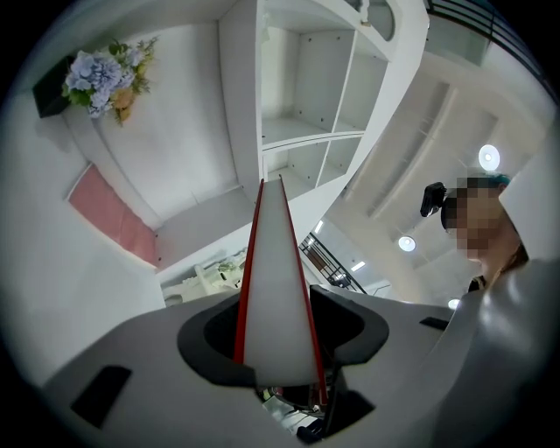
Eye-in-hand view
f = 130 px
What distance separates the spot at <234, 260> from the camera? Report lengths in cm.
115 centimeters.
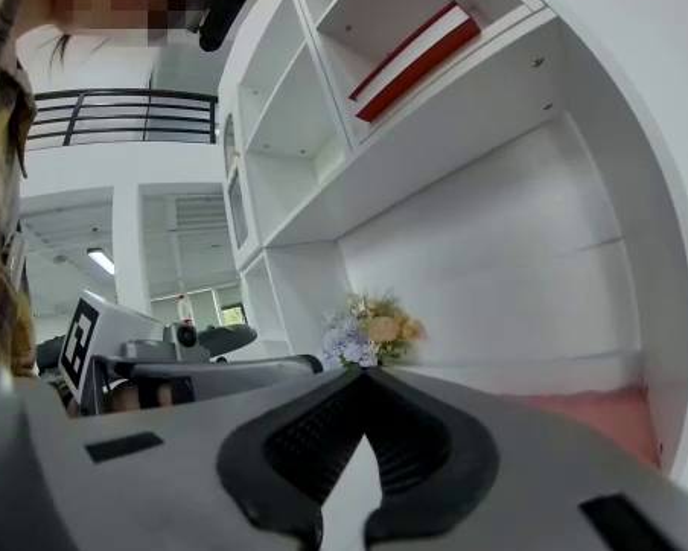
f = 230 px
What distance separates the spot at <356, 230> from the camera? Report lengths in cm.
69 centimeters.
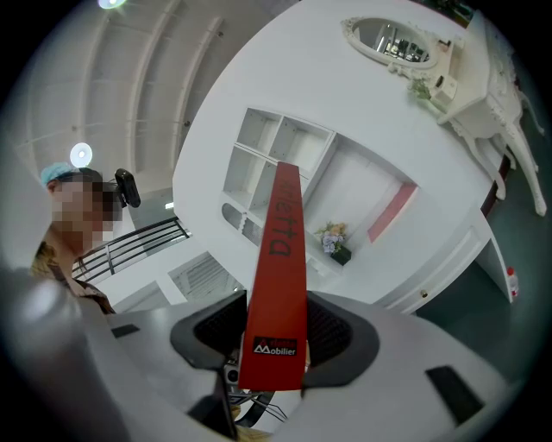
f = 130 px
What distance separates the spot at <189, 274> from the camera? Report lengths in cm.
208 centimeters.
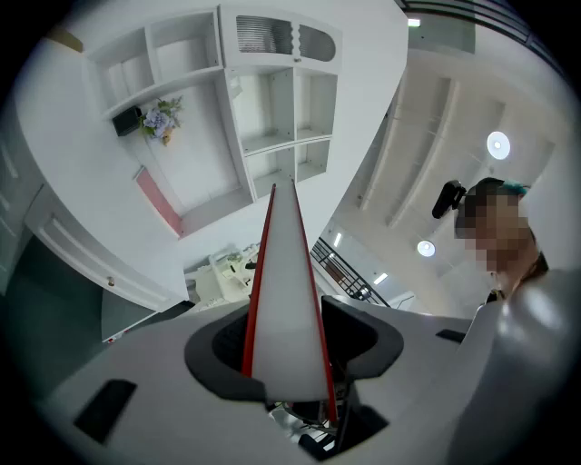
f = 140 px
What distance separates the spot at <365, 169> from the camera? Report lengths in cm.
458 centimeters.
